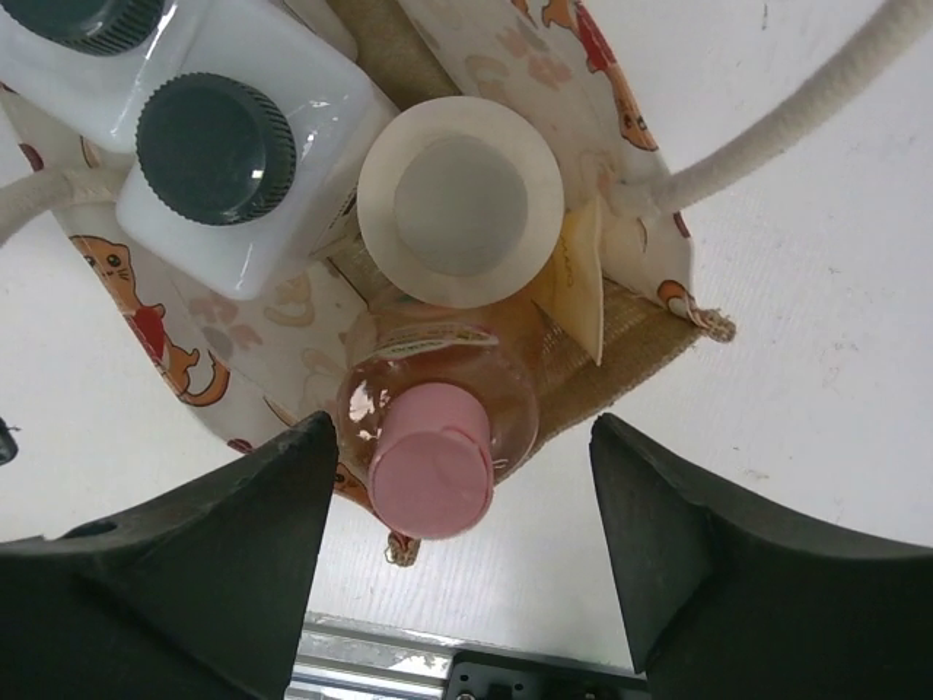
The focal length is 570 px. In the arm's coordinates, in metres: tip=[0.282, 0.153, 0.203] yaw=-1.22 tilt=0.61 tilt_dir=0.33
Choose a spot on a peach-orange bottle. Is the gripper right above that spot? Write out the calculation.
Peach-orange bottle: at (438, 382)
Going straight down, the gripper lands at: (463, 421)
Error right in the image: about -0.007 m
Error up in the image: about 0.007 m
Image right, in the arm's axes = (cos(yaw), sin(yaw)) = (cos(-1.22), sin(-1.22)) = (0.344, -0.939)
Image up, in the arm's axes = (-sin(yaw), cos(yaw)) = (0.939, 0.344)
Move = error right * image right + error up * image up = -0.007 * (0.344, -0.939) + 0.007 * (0.939, 0.344) = (0.004, 0.009) m
Goal = tip + move = (0.282, 0.153) + (0.004, 0.009) = (0.286, 0.162) m
Distance to move = sqrt(0.004^2 + 0.009^2) = 0.010 m
Lined up (within 0.02 m)? 0.010 < 0.02, so yes
